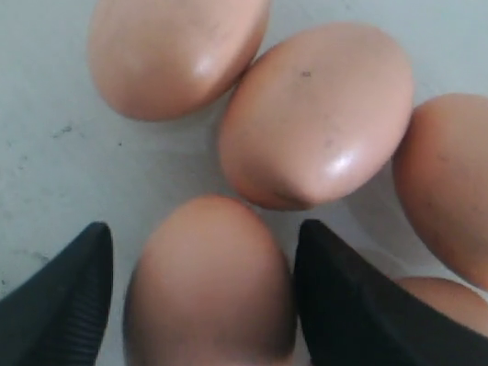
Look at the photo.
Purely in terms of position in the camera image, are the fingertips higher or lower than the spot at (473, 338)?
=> The fingertips are higher in the camera image.
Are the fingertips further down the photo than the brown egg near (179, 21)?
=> Yes.
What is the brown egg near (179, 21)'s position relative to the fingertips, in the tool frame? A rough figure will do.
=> The arm brings its fingertips to the brown egg near (179, 21) by translating the gripper 1 cm to the left, 6 cm up and 1 cm forward.
